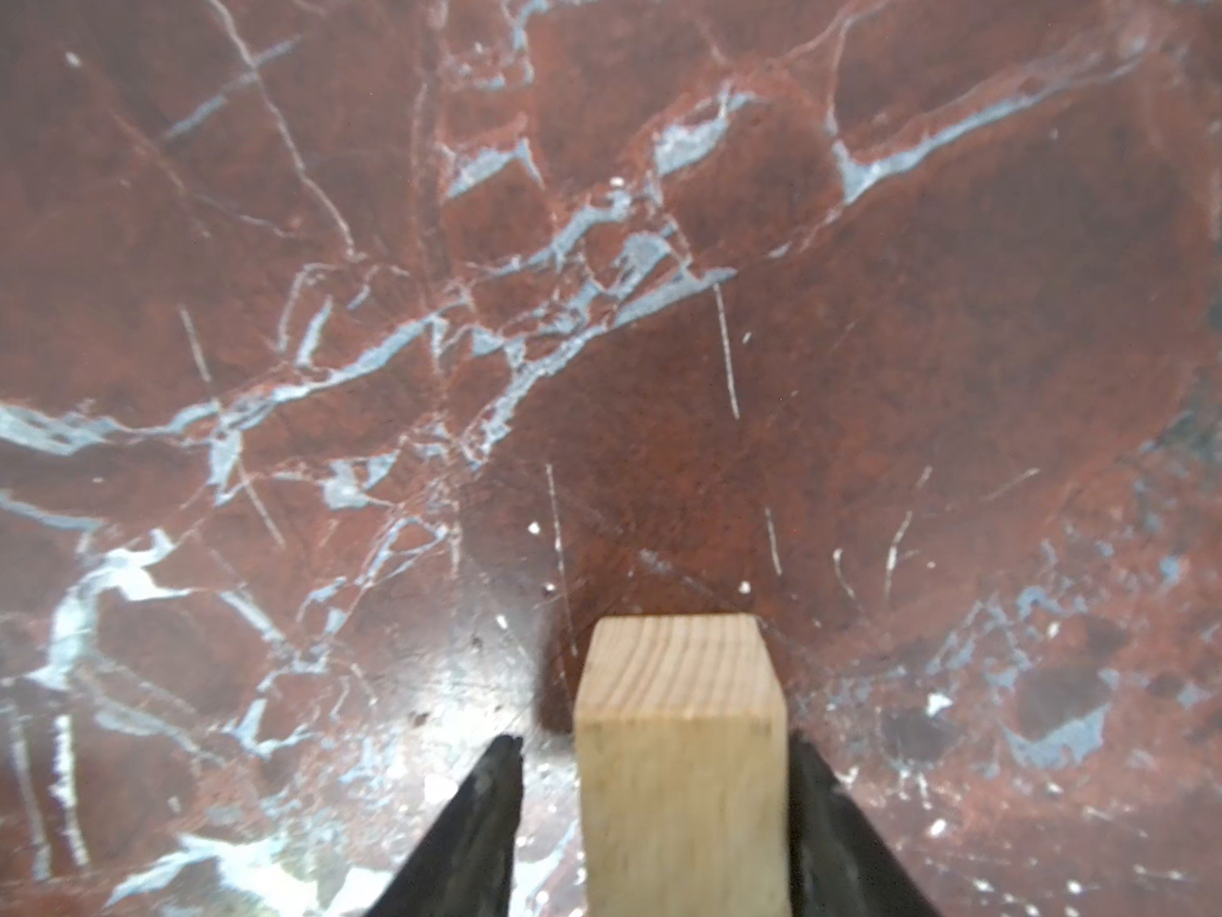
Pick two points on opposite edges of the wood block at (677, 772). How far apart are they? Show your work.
Physical size ≈ 2.9 cm
Opposite edges: (579, 775), (787, 770)
Size in pixels = √((787 - 579)² + (775 - 770)²) = 208 px
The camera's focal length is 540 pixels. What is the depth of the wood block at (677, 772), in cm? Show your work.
Depth = focal length × physical size / size in pixels = 540 × 2.9 / 208 = 7.5 cm
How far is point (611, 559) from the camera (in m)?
0.101
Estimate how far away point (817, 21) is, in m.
0.087
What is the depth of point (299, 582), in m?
0.104
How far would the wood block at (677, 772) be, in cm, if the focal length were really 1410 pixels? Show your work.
Depth = focal length × physical size / size in pixels = 1410 × 2.9 / 208 = 19.7 cm
